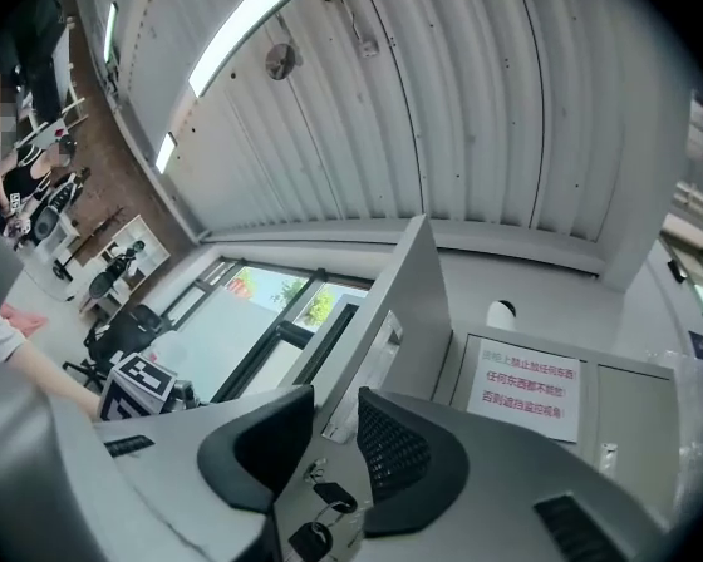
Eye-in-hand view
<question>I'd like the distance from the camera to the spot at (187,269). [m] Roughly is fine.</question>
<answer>2.7 m</answer>
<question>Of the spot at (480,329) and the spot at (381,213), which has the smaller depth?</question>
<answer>The spot at (480,329)</answer>
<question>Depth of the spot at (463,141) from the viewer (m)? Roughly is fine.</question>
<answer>0.9 m</answer>
